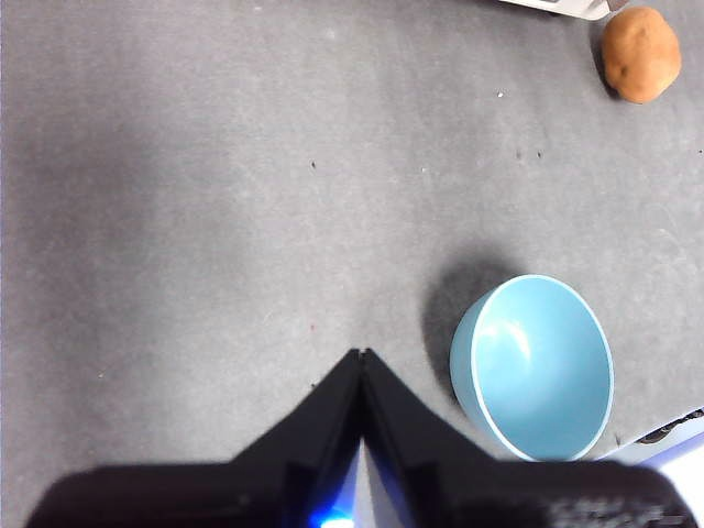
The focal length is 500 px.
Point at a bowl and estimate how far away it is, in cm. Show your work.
Pixel: (534, 369)
Opposite edges: (450, 367), (613, 367)
Size in the image = 613 - 450 = 163 px
True size ≈ 11.4 cm
Distance = focal length * true size / size in the image = 500 * 11.4 / 163 = 35.0 cm
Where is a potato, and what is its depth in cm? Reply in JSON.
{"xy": [640, 53], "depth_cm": 46.4}
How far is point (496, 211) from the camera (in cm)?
40.2
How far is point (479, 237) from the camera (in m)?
0.39
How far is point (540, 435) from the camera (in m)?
0.34
